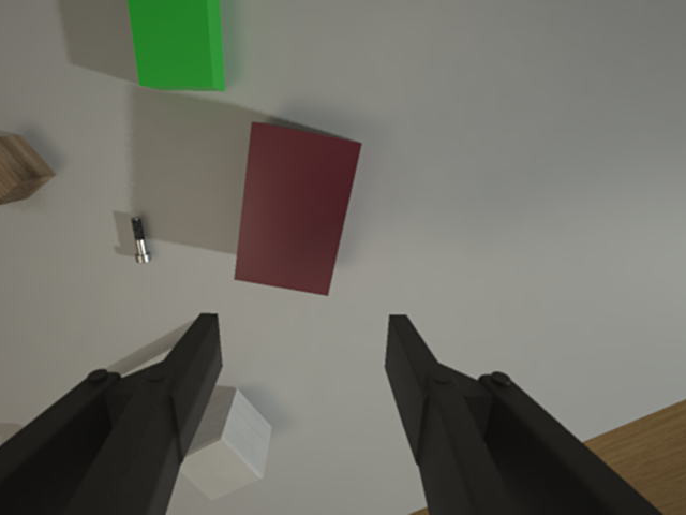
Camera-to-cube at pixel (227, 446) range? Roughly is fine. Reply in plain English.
The cube at pixel (227, 446) appears at a camera distance of 21 cm.

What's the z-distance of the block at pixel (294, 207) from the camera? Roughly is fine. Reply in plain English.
In this image, the depth of the block at pixel (294, 207) is roughly 17 cm.

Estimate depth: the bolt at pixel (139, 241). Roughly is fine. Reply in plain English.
The bolt at pixel (139, 241) is at a depth of 20 cm.

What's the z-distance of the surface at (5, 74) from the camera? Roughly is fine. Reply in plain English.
The estimated depth of the surface at (5, 74) from the camera is 17 cm.

